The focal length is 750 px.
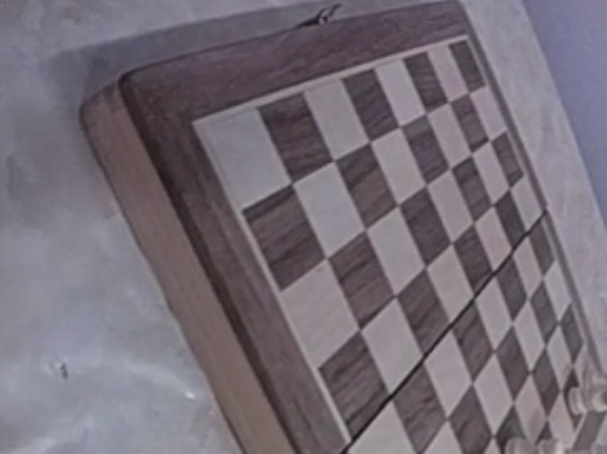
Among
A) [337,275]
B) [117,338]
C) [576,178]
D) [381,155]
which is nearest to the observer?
[117,338]

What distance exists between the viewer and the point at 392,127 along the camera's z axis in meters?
0.334

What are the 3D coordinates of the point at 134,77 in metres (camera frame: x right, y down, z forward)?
(-0.052, -0.047, 0.224)

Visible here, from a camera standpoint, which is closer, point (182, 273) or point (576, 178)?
point (182, 273)

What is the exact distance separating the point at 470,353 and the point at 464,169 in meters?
0.098

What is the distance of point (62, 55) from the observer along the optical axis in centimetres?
23.6

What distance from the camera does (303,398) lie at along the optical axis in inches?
9.46

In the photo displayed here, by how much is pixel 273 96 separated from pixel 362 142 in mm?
52

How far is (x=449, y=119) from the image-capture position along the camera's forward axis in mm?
383

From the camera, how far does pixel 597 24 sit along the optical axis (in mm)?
665

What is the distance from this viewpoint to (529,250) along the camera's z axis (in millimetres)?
417

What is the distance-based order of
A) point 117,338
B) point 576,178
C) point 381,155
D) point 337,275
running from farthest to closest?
point 576,178 > point 381,155 > point 337,275 > point 117,338

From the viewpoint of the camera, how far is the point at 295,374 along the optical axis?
0.788 ft

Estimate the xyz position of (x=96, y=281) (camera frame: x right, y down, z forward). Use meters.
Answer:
(-0.063, 0.016, 0.223)

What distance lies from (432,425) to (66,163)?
6.88 inches

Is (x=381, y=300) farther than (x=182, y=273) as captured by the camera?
Yes

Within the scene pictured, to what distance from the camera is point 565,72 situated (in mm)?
694

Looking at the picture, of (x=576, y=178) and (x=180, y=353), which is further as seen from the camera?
(x=576, y=178)

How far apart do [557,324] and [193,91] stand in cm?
28.0

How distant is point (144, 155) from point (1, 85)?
50mm

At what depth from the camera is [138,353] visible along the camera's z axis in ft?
0.743

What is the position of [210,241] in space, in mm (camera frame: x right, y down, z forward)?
(-28, 4, 229)

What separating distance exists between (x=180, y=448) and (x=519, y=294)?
0.753ft
